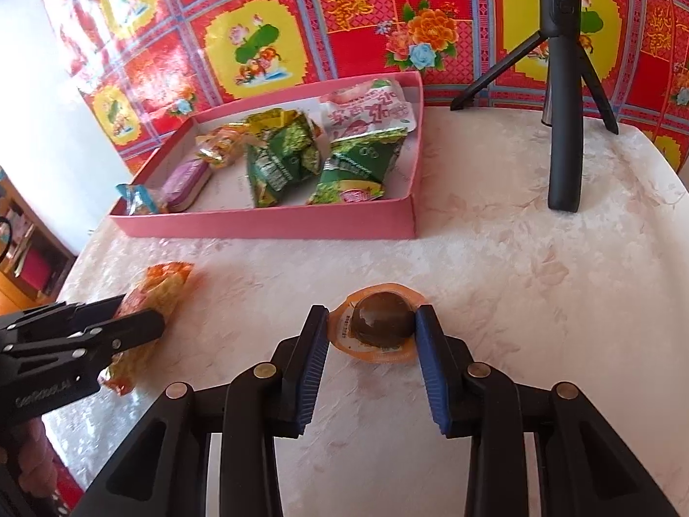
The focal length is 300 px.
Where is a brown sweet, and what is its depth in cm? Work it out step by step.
Position in the image: (383, 319)
Opposite edges: (379, 347), (388, 291)
Apparent size = √((388 - 379)² + (347 - 291)²) = 57 px
Actual size ≈ 2.3 cm
Distance = focal length · actual size / apparent size = 300 · 2.3 / 57 = 12.1 cm
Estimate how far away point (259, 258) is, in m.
0.177
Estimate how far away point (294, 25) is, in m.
0.219
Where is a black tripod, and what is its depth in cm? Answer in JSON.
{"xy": [570, 68], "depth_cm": 13.8}
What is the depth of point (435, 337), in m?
0.093
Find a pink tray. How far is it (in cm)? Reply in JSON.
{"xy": [383, 218], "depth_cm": 15.1}
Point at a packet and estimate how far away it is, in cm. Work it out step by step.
Position in the image: (358, 162)
Opposite edges: (330, 156), (384, 176)
Apparent size = √((384 - 330)² + (176 - 156)²) = 58 px
Actual size ≈ 3.4 cm
Distance = focal length · actual size / apparent size = 300 · 3.4 / 58 = 17.6 cm
